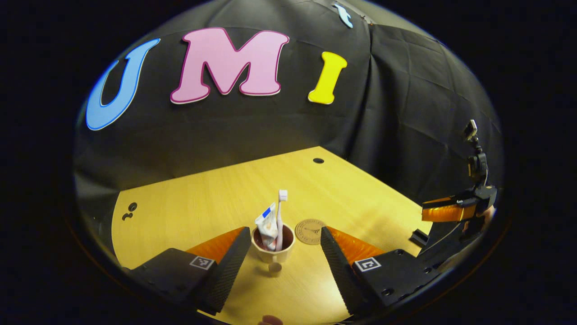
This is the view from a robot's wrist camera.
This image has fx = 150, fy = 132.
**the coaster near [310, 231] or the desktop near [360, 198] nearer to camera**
The closer one is the coaster.

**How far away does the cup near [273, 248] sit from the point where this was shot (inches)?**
It's roughly 8.4 in from the lens.

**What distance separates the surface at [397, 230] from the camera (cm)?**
The depth is 31.6 cm.

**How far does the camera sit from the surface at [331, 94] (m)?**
Around 0.596 m.

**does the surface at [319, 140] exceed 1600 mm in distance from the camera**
no

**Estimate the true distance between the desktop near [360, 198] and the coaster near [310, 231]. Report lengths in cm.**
The distance is about 23.8 cm.

